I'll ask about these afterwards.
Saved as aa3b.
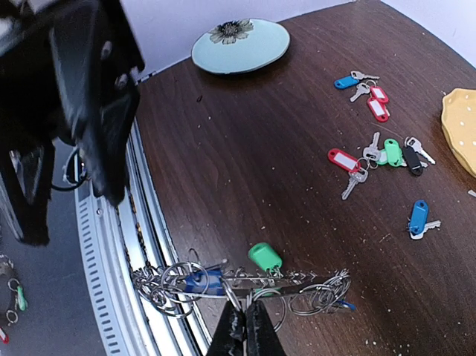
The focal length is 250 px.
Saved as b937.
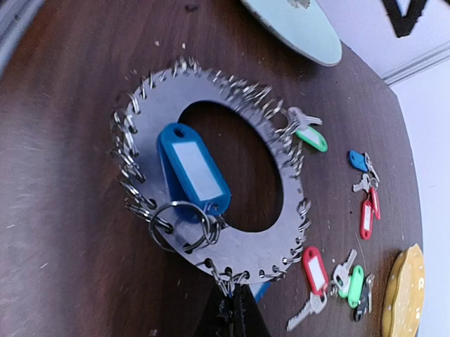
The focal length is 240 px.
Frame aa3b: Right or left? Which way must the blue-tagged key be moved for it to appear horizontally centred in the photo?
left
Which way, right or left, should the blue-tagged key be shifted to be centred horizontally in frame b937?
left
